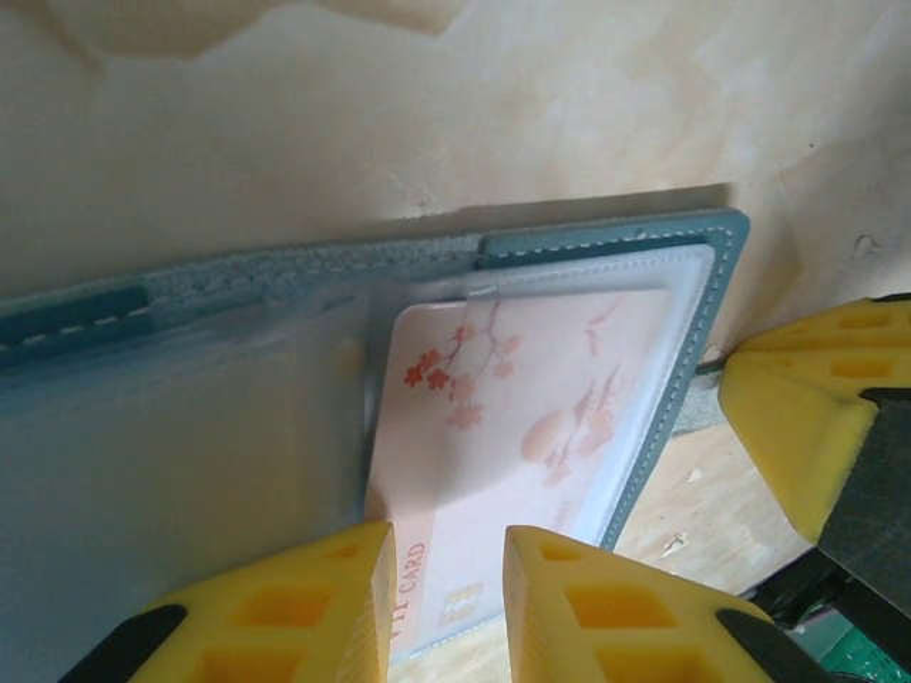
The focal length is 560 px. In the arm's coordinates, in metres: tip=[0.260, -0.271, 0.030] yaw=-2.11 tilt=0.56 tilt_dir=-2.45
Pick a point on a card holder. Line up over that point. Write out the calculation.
Card holder: pixel (612, 239)
Spot straight below the gripper: (426, 514)
Offset right in the image ≈ 0.035 m
Offset up in the image ≈ 0.044 m
Image right, in the arm's axes = (cos(yaw), sin(yaw)) = (cos(-2.11), sin(-2.11)) = (-0.513, -0.858)
Image up, in the arm's axes = (-sin(yaw), cos(yaw)) = (0.858, -0.513)
Move = offset right × image right + offset up × image up = 0.035 × (-0.513, -0.858) + 0.044 × (0.858, -0.513) = (0.020, -0.053) m
New position = tip + move = (0.260, -0.271) + (0.020, -0.053) = (0.280, -0.324) m
Length of the move = √(0.020² + (-0.053)²) = 0.057 m
Lined up already (within 0.02 m)? 0.057 ≥ 0.02, so no
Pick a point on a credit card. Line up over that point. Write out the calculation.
Credit card: pixel (527, 411)
Spot straight below the gripper: (426, 514)
Offset right in the image ≈ 0.019 m
Offset up in the image ≈ 0.016 m
Image right, in the arm's axes = (cos(yaw), sin(yaw)) = (cos(-2.11), sin(-2.11)) = (-0.513, -0.858)
Image up, in the arm's axes = (-sin(yaw), cos(yaw)) = (0.858, -0.513)
Move = offset right × image right + offset up × image up = 0.019 × (-0.513, -0.858) + 0.016 × (0.858, -0.513) = (0.004, -0.025) m
New position = tip + move = (0.260, -0.271) + (0.004, -0.025) = (0.264, -0.296) m
Length of the move = √(0.004² + (-0.025)²) = 0.025 m
Lined up already (within 0.02 m)? 0.025 ≥ 0.02, so no
